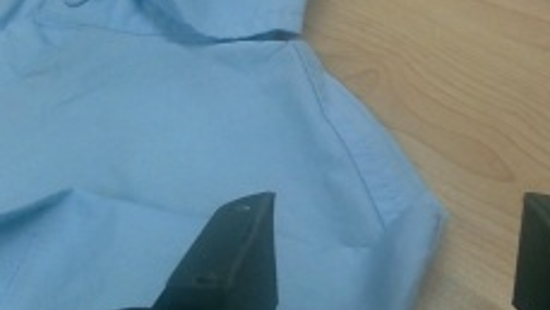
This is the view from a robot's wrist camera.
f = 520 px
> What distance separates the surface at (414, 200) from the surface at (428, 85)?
4.8 cm.
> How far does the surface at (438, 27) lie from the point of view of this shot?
18.5 cm.
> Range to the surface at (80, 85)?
19.6 cm.
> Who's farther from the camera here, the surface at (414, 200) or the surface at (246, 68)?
The surface at (246, 68).
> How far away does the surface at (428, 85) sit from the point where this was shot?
17.1 cm.
